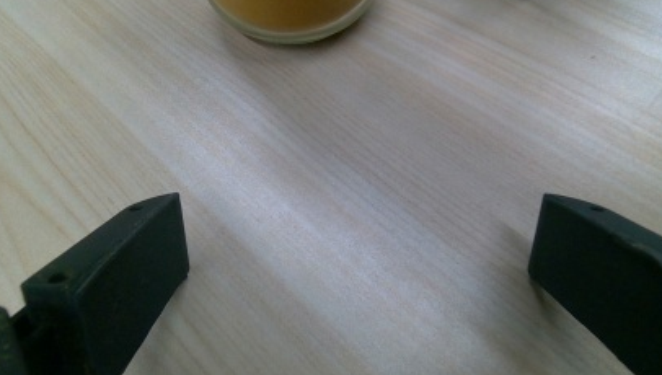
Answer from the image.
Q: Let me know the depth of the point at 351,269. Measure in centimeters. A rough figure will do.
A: 8 centimeters
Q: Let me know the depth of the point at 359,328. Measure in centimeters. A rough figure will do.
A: 7 centimeters
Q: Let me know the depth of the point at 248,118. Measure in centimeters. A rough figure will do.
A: 9 centimeters
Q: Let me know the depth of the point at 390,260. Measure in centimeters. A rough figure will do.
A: 8 centimeters
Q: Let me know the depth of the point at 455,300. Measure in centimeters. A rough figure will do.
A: 7 centimeters
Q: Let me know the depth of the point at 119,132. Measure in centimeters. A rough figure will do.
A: 9 centimeters
